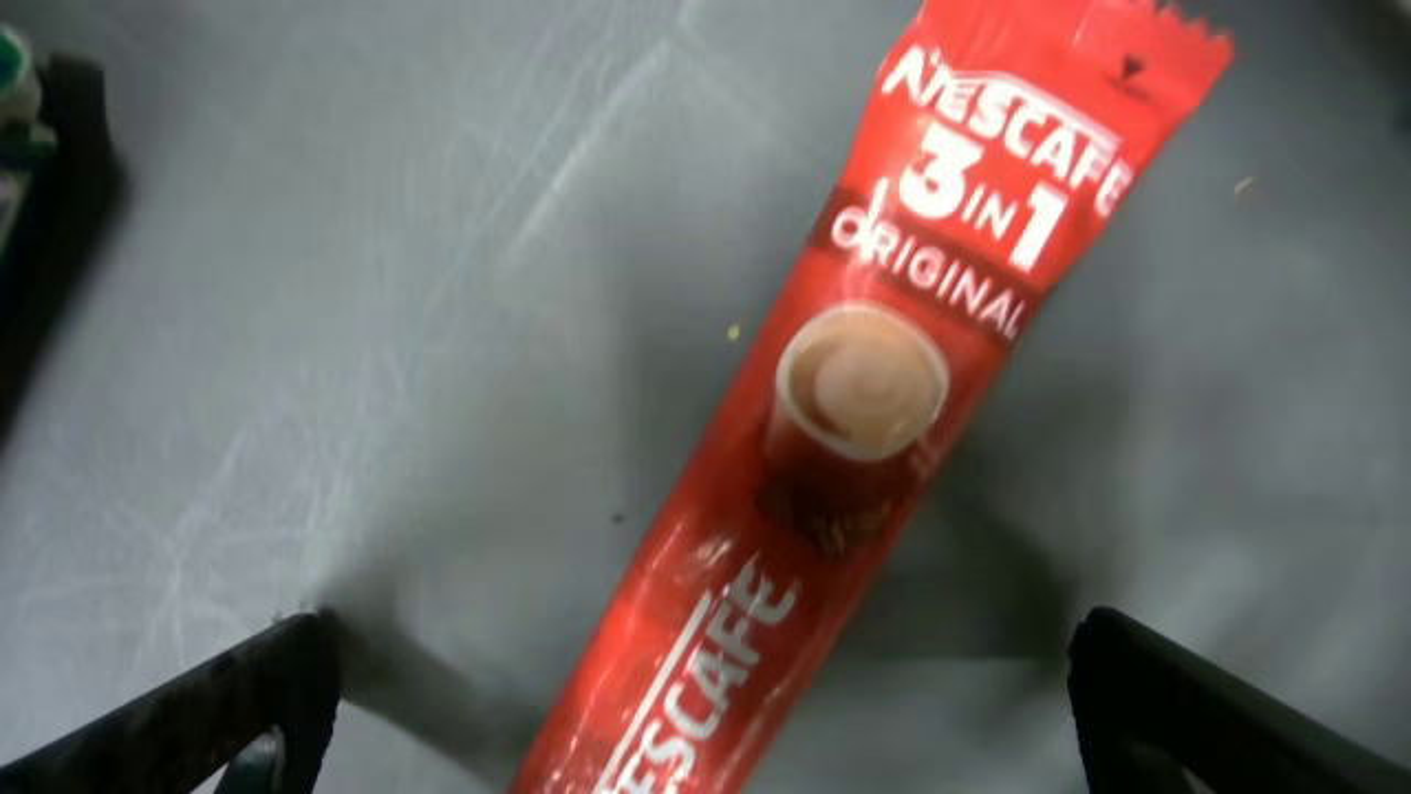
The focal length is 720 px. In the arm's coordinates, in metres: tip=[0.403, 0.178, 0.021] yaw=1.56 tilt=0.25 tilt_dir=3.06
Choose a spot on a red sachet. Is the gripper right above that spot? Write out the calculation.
Red sachet: pixel (1037, 91)
Spot straight below the gripper: (702, 651)
Gap right in the picture ≈ 0.032 m
Gap up in the picture ≈ 0.067 m
Picture right, in the arm's axes = (cos(yaw), sin(yaw)) = (cos(1.56), sin(1.56)) = (0.011, 1.000)
Picture up, in the arm's axes = (-sin(yaw), cos(yaw)) = (-1.000, 0.011)
Move = gap right × picture right + gap up × picture up = 0.032 × (0.011, 1.000) + 0.067 × (-1.000, 0.011) = (-0.067, 0.033) m
Goal = tip + move = (0.403, 0.178) + (-0.067, 0.033) = (0.336, 0.211) m
Length of the move = √((-0.067)² + 0.033²) = 0.075 m
Lined up (within 0.02 m)? 0.075 ≥ 0.02, so no
